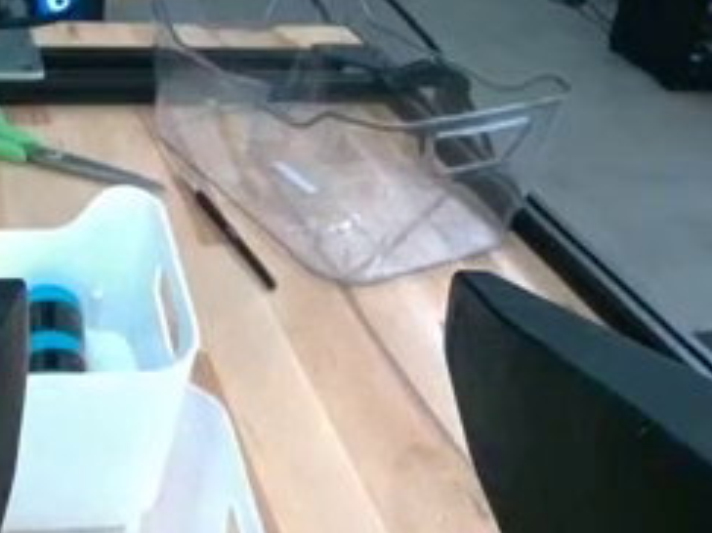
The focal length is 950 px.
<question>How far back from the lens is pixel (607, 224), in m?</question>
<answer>2.618m.</answer>
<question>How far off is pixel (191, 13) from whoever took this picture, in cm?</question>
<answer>73.2cm.</answer>
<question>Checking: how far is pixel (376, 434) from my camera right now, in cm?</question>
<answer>46.0cm.</answer>
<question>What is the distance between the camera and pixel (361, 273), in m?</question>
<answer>0.557m.</answer>
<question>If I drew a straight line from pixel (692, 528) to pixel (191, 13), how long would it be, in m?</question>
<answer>0.709m.</answer>
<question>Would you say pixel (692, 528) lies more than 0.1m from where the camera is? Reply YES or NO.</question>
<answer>NO.</answer>
